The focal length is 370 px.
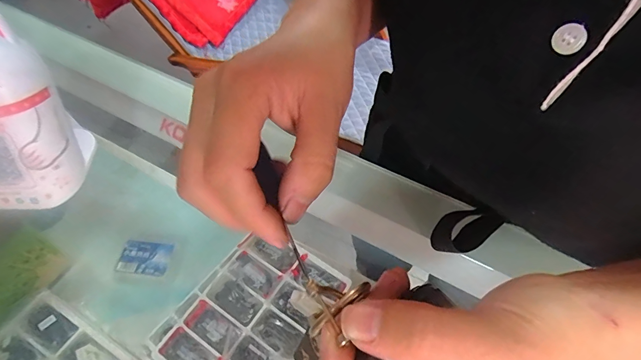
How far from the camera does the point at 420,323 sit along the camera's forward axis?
0.113 m

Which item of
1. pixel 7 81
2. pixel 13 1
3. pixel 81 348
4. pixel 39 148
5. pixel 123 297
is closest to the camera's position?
pixel 7 81

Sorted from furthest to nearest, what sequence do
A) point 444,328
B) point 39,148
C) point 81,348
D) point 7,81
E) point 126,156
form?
point 126,156, point 81,348, point 39,148, point 7,81, point 444,328

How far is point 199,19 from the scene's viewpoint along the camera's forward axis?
1.106 metres

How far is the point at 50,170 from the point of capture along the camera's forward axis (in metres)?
0.311

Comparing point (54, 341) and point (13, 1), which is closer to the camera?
point (54, 341)

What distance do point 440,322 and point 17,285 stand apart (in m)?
0.625

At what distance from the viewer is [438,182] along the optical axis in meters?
0.338

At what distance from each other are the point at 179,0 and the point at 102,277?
80.3cm

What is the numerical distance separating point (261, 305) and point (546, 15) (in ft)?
1.564

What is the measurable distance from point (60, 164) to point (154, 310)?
1.137 feet

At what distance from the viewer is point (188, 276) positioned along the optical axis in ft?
2.020

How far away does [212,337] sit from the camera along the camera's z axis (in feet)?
1.674

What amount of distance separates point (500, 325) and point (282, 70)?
0.399 feet

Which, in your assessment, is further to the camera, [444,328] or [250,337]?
[250,337]

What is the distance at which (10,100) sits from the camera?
0.902ft

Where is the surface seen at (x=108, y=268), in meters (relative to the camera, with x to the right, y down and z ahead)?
(-0.353, 0.147, 0.615)

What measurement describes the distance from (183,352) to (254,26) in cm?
105.9

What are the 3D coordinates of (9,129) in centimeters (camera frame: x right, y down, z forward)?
(-23.8, -3.8, 28.3)

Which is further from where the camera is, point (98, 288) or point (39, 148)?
point (98, 288)

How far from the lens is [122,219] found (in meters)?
0.649

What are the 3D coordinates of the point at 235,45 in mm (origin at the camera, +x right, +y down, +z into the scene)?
(-272, -428, 1179)

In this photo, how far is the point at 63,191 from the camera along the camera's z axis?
0.329 m
